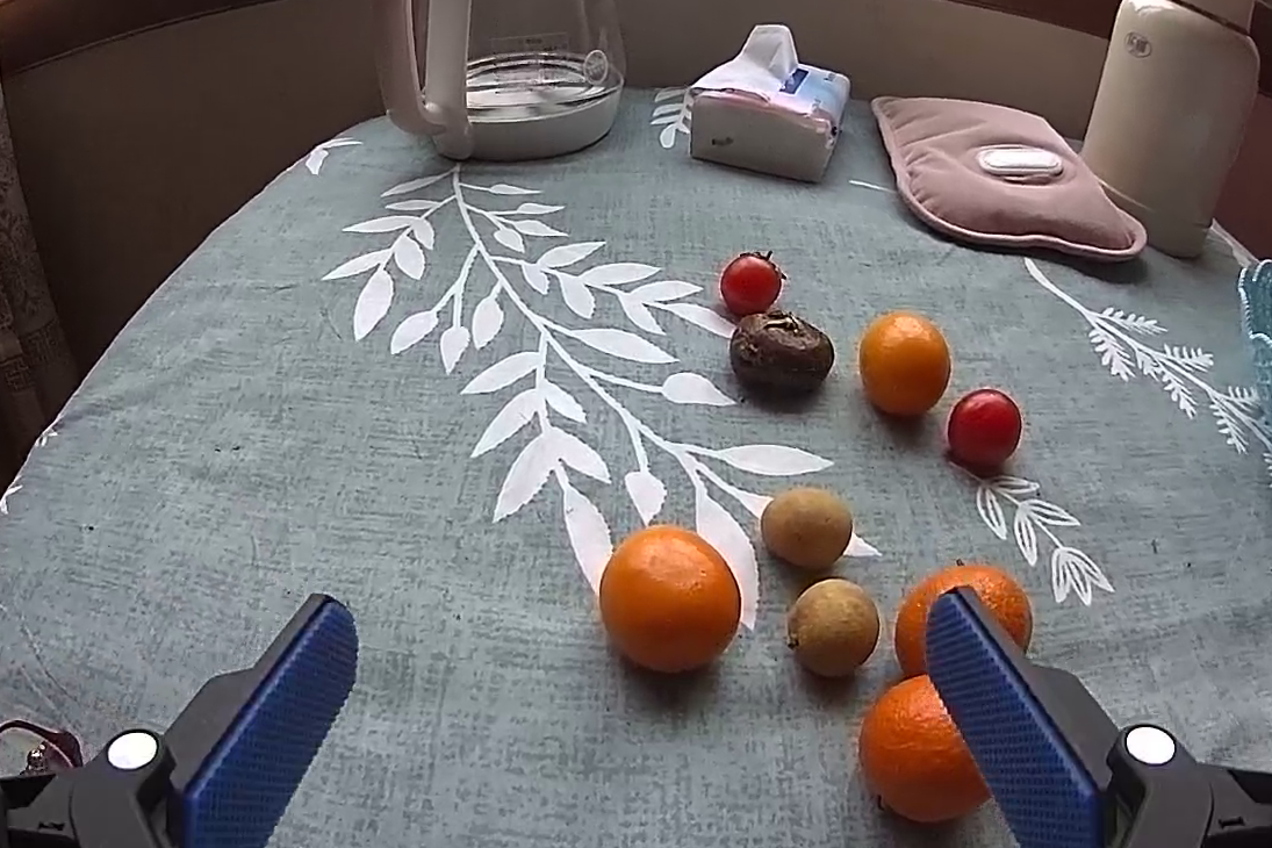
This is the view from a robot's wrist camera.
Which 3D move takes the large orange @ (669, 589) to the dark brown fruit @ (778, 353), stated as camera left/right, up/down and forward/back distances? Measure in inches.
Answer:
right by 1.8, up by 2.6, forward by 3.9
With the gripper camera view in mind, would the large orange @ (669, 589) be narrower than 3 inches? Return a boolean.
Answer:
True
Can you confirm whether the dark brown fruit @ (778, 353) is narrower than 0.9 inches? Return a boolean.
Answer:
False
